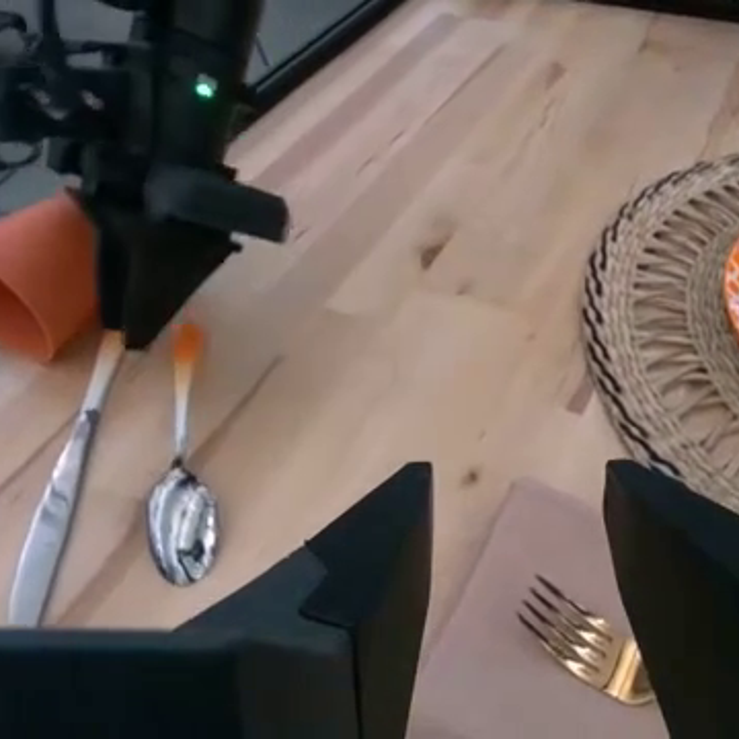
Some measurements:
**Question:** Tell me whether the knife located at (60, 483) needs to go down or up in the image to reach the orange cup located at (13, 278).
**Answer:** up

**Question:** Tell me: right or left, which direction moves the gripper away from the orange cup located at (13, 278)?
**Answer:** right

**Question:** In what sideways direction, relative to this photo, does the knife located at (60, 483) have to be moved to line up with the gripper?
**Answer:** right

